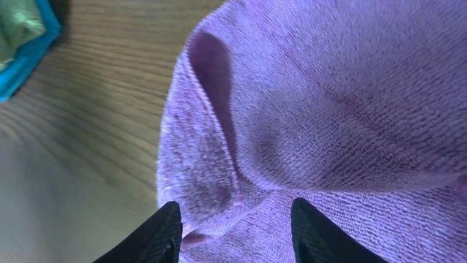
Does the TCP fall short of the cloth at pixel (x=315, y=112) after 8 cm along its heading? No.
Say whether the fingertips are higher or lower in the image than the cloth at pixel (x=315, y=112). Lower.
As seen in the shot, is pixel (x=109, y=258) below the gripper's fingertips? Yes.
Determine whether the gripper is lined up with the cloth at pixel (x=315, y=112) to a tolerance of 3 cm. No.
